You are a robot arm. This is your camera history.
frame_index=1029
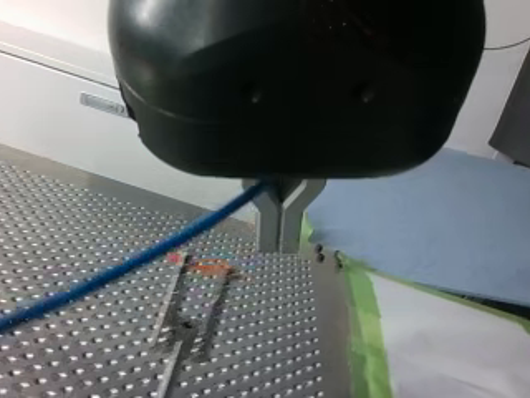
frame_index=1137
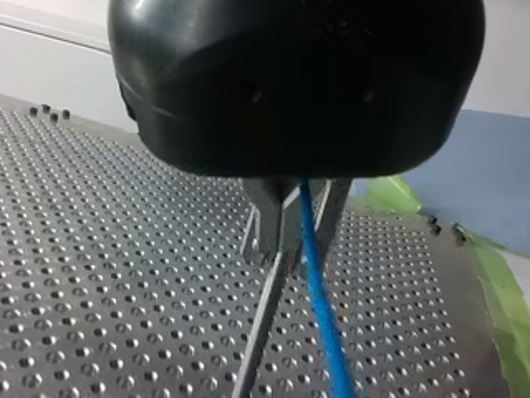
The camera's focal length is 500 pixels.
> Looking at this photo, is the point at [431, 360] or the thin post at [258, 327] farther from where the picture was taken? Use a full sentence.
Of the two, the point at [431, 360] and the thin post at [258, 327], the farther is the point at [431, 360].
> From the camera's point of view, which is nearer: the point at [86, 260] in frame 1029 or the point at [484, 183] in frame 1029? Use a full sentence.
Looking at the point at [86, 260] in frame 1029 and the point at [484, 183] in frame 1029, the camera sits closer to the point at [86, 260] in frame 1029.
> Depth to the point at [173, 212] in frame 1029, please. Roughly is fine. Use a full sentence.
The point at [173, 212] in frame 1029 lies at roughly 699 mm from the camera.
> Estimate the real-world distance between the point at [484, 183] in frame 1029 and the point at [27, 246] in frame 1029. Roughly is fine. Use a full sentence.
Measured point to point, the point at [484, 183] in frame 1029 and the point at [27, 246] in frame 1029 are 921 mm apart.
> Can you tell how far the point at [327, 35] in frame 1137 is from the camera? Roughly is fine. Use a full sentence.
The range from the camera to the point at [327, 35] in frame 1137 is 74 mm.
